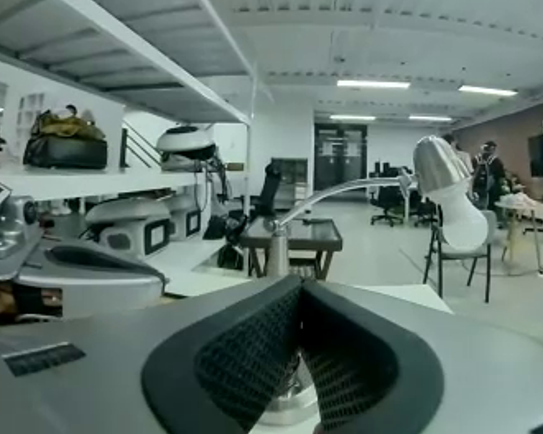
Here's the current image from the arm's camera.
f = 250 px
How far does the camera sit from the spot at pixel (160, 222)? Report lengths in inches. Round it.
47 in from the camera.

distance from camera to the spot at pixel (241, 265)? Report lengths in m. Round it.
2.34 m, roughly.

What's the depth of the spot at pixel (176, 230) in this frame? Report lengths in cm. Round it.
I'd say 138 cm.

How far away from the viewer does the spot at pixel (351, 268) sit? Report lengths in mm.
The spot at pixel (351, 268) sits about 2679 mm away.

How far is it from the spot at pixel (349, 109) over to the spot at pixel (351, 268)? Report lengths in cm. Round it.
approx 318 cm

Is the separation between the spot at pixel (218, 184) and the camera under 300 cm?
yes

